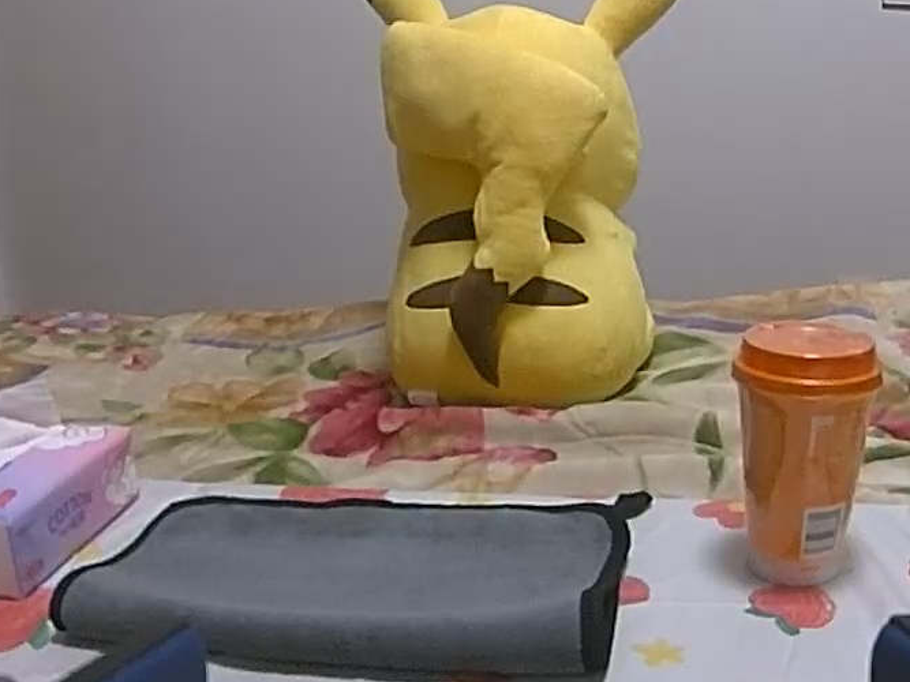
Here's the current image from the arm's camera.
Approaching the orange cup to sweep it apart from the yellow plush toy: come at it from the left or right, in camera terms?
left

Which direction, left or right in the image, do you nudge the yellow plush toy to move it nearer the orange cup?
right

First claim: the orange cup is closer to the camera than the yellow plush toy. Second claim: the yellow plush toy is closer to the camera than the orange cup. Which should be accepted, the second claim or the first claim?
the first claim

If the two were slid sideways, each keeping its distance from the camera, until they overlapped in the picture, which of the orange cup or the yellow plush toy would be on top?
the orange cup

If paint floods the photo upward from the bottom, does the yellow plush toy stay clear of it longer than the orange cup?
yes

